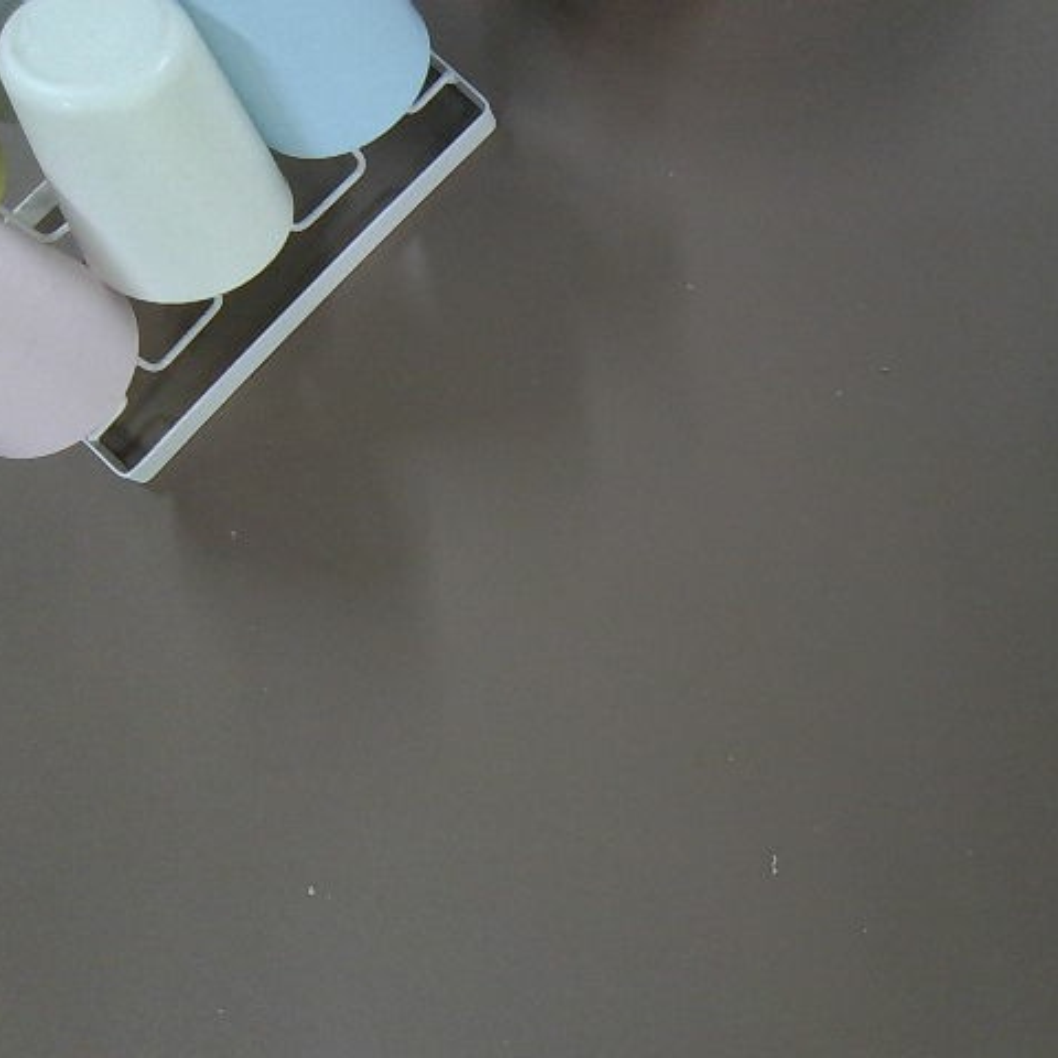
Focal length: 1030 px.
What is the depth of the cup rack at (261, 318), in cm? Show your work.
Real span ≈ 23.2 cm
Edges: (87, 447), (454, 72)
Apparent span = √((454 − 87)² + (447 − 72)²) = 525 px
Depth = focal length × real span / apparent span = 1030 × 23.2 / 525 = 45.5 cm
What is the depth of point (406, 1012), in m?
0.41
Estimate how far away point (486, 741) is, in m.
0.42
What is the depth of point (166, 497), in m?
0.44
